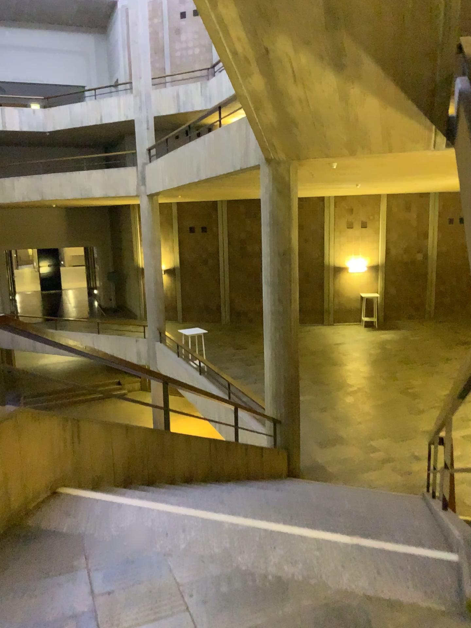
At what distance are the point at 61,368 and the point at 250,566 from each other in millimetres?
1503

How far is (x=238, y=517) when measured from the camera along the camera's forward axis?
7.91ft

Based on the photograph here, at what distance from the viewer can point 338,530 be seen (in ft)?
7.54

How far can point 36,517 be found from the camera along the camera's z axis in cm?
244

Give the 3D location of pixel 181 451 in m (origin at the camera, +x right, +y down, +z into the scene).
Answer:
(-0.43, 1.18, 4.25)

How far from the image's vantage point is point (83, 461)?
2963 millimetres

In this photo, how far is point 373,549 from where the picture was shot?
2143mm

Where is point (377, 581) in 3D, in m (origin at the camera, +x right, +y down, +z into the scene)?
(0.53, 1.02, 1.94)

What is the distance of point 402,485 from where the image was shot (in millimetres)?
4508

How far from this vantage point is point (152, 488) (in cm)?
322

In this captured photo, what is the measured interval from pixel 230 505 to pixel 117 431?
0.95 meters

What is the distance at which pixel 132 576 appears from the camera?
6.58 ft

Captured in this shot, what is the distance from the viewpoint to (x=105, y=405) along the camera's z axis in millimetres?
3309

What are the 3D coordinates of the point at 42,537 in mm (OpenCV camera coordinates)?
(-844, 1007, 2285)
